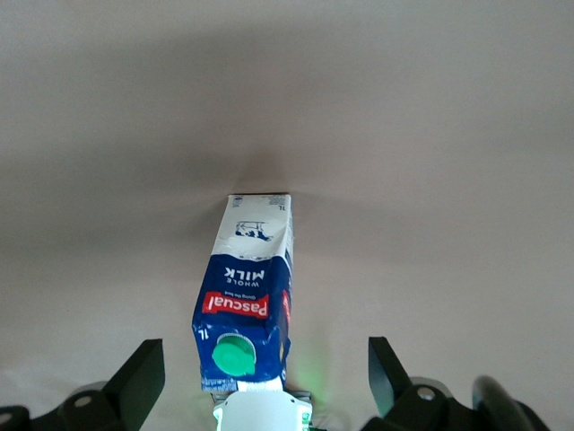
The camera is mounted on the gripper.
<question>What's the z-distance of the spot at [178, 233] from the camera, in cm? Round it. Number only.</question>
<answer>46</answer>
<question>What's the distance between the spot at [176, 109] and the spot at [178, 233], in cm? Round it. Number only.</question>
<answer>16</answer>
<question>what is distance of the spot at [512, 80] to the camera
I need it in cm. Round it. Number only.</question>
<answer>35</answer>
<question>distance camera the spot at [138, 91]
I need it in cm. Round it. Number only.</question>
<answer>36</answer>
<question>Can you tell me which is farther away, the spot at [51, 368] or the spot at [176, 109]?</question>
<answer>spot at [51, 368]</answer>
